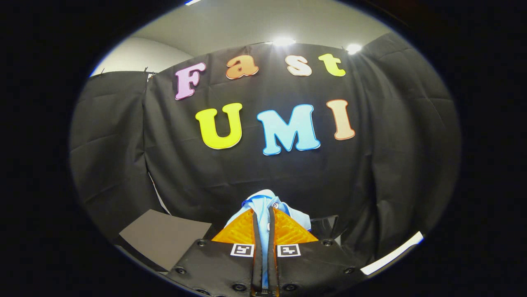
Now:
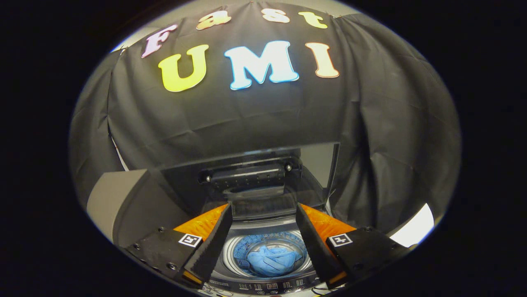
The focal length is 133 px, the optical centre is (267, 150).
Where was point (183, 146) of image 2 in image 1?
[219, 195]
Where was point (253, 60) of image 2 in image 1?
[282, 127]
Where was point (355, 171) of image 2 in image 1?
[364, 213]
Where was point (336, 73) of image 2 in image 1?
[352, 133]
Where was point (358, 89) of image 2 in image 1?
[370, 145]
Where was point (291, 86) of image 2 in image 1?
[313, 153]
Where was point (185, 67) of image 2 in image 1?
[222, 125]
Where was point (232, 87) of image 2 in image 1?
[264, 153]
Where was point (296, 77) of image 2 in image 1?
[318, 145]
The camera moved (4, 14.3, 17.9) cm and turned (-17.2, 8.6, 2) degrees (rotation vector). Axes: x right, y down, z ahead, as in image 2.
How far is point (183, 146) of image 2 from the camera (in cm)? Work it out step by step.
Match in image 1: (219, 195)
Lens distortion: too large to triangulate
Estimated depth ≈ 66.1 cm
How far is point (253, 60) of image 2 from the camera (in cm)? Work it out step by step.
Match in image 1: (282, 127)
Lens distortion: too large to triangulate
Estimated depth ≈ 51.7 cm
